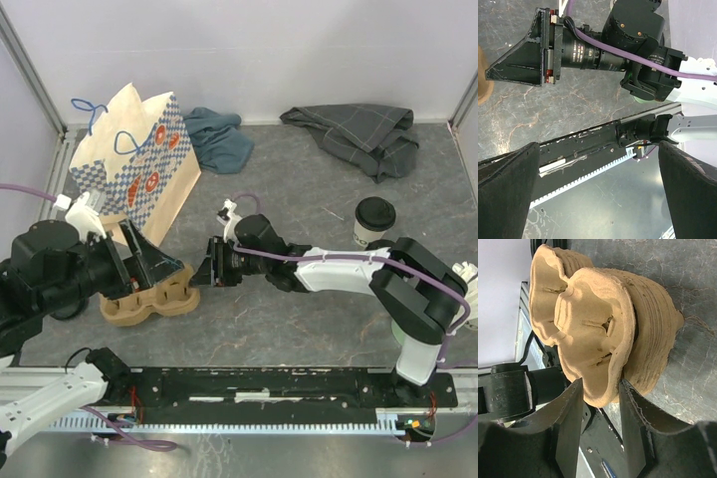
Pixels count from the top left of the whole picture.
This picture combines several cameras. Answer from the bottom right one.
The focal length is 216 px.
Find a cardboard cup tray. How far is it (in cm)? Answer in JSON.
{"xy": [592, 338], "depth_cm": 22.5}
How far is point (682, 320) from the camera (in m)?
0.195
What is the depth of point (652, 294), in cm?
15.1
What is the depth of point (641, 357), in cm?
15.1
